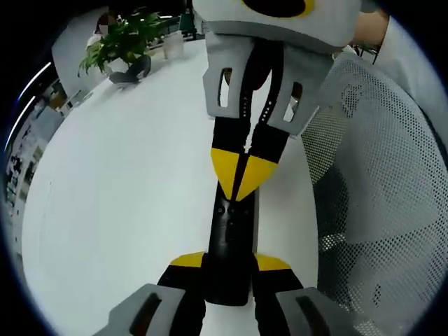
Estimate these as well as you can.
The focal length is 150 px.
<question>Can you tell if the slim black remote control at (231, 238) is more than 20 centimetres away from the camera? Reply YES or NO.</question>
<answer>NO.</answer>
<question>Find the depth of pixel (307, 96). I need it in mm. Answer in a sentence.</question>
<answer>From the lens, pixel (307, 96) is about 78 millimetres away.</answer>
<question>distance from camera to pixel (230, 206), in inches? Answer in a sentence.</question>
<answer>The range from the camera to pixel (230, 206) is 5.5 inches.</answer>
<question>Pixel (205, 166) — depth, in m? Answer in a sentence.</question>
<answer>Relative to the camera, pixel (205, 166) sits at a depth of 0.173 metres.</answer>
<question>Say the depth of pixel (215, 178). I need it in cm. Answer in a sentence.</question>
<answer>Seen from the camera, pixel (215, 178) lies at a depth of 16.5 centimetres.</answer>
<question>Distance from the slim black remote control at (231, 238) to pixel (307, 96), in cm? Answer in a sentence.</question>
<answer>From pixel (307, 96) to the slim black remote control at (231, 238) it is 12.9 centimetres.</answer>
